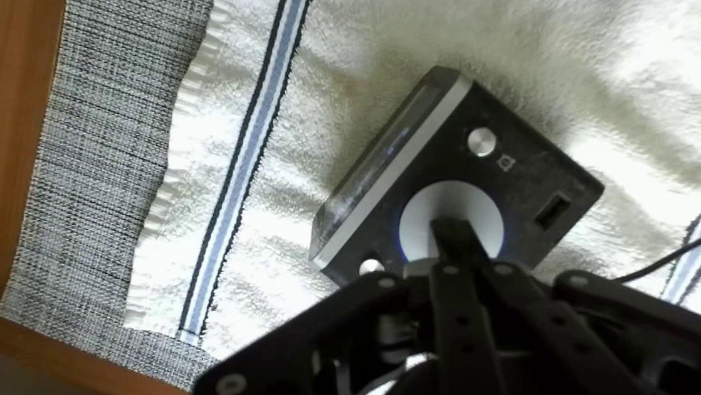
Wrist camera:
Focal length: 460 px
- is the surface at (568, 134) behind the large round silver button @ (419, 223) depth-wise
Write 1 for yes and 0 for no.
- 1
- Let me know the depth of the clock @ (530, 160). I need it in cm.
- 16.6cm
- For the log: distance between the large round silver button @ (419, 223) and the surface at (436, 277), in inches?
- 2.0in
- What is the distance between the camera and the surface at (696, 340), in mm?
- 95mm
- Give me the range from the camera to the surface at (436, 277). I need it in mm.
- 124mm
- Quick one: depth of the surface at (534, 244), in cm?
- 16.9cm
